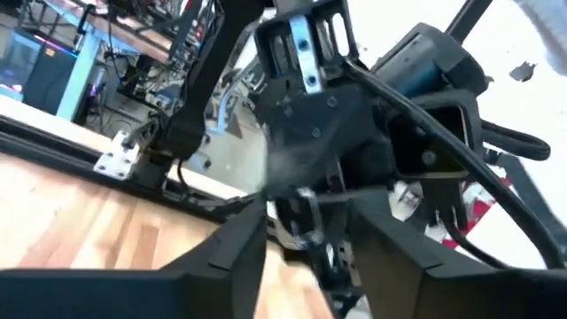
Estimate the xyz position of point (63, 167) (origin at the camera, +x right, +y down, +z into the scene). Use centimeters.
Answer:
(-35.0, 0.8, 44.7)

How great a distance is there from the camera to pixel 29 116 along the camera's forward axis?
50.9 centimetres

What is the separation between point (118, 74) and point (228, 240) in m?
2.781

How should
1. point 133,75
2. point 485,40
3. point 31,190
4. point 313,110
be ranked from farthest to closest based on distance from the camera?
point 485,40 > point 133,75 > point 31,190 > point 313,110

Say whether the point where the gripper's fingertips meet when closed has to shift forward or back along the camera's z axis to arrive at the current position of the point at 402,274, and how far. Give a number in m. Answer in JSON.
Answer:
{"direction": "back", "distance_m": 0.043}

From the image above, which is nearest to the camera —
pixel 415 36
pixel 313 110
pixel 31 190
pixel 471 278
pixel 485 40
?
pixel 471 278

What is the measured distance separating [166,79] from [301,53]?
10.495ft

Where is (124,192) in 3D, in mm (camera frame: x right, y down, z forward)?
(-275, 52, 487)

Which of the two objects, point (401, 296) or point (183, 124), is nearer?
point (401, 296)

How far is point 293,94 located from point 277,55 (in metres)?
0.032

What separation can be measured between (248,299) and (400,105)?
5.08 inches

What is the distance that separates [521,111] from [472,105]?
4632 millimetres

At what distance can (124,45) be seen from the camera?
1.722 metres

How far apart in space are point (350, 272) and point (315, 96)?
116 millimetres

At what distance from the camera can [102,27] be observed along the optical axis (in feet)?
5.371

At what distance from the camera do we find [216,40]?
1.421 feet

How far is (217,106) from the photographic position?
2.431 meters

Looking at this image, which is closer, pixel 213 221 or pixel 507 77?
pixel 213 221

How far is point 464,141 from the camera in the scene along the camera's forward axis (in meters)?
0.164

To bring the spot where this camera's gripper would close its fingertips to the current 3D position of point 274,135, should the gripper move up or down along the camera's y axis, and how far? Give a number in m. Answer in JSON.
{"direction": "up", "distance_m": 0.034}

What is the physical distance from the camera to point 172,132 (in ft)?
1.509

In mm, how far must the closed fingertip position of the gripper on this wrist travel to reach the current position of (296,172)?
39

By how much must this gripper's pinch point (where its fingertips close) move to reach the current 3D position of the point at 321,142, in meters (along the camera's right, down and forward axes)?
(0.008, -0.029, 0.040)

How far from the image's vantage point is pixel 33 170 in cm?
41.7

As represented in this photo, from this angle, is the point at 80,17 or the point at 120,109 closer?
the point at 80,17

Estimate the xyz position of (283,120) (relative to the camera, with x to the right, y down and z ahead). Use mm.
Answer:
(-1, -22, 156)

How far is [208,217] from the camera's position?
0.552m
